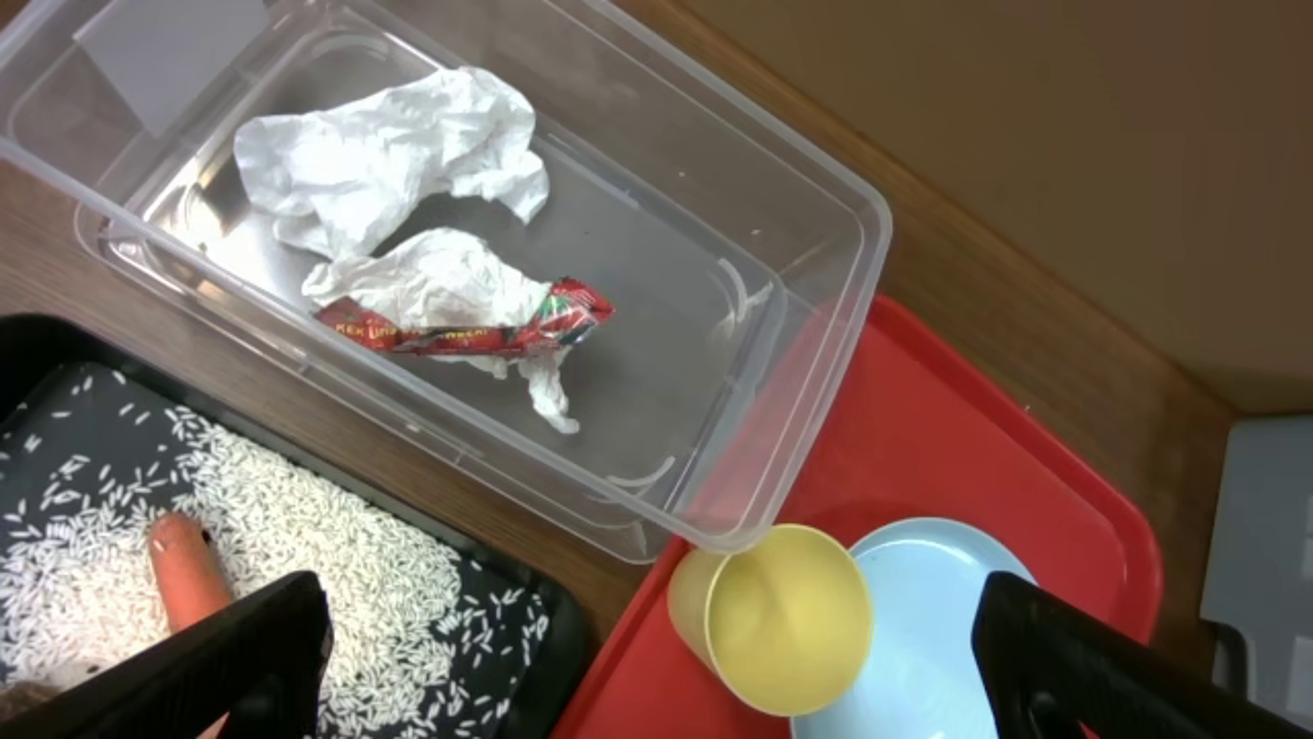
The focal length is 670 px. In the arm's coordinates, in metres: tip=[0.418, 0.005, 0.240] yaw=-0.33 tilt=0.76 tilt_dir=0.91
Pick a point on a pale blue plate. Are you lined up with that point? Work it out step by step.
Pale blue plate: pixel (928, 557)
Spot straight below the gripper: (500, 561)
Offset right in the picture ≈ 0.250 m
Offset up in the picture ≈ 0.004 m
Picture right, in the arm's axes = (cos(yaw), sin(yaw)) = (cos(-0.33), sin(-0.33)) = (0.946, -0.324)
Picture up, in the arm's axes = (-sin(yaw), cos(yaw)) = (0.324, 0.946)
Move = offset right * picture right + offset up * picture up = 0.250 * (0.946, -0.324) + 0.004 * (0.324, 0.946) = (0.238, -0.077) m
Goal = tip + move = (0.418, 0.005) + (0.238, -0.077) = (0.656, -0.072) m
Length of the move = sqrt(0.238^2 + (-0.077)^2) = 0.250 m
Lined up (within 0.02 m)? 0.250 >= 0.02, so no
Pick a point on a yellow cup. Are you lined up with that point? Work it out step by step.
Yellow cup: pixel (772, 616)
Spot straight below the gripper: (500, 561)
Offset right in the picture ≈ 0.128 m
Offset up in the picture ≈ -0.024 m
Picture right, in the arm's axes = (cos(yaw), sin(yaw)) = (cos(-0.33), sin(-0.33)) = (0.946, -0.324)
Picture up, in the arm's axes = (-sin(yaw), cos(yaw)) = (0.324, 0.946)
Move = offset right * picture right + offset up * picture up = 0.128 * (0.946, -0.324) + (-0.024) * (0.324, 0.946) = (0.113, -0.064) m
Goal = tip + move = (0.418, 0.005) + (0.113, -0.064) = (0.531, -0.059) m
Length of the move = sqrt(0.113^2 + (-0.064)^2) = 0.130 m
Lined up (within 0.02 m)? 0.130 >= 0.02, so no
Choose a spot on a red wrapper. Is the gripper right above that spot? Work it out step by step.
Red wrapper: pixel (571, 310)
Spot straight below the gripper: (500, 561)
Offset right in the picture ≈ 0.019 m
Offset up in the picture ≈ 0.111 m
Picture right, in the arm's axes = (cos(yaw), sin(yaw)) = (cos(-0.33), sin(-0.33)) = (0.946, -0.324)
Picture up, in the arm's axes = (-sin(yaw), cos(yaw)) = (0.324, 0.946)
Move = offset right * picture right + offset up * picture up = 0.019 * (0.946, -0.324) + 0.111 * (0.324, 0.946) = (0.054, 0.099) m
Goal = tip + move = (0.418, 0.005) + (0.054, 0.099) = (0.472, 0.104) m
Length of the move = sqrt(0.054^2 + 0.099^2) = 0.113 m
Lined up (within 0.02 m)? 0.113 >= 0.02, so no
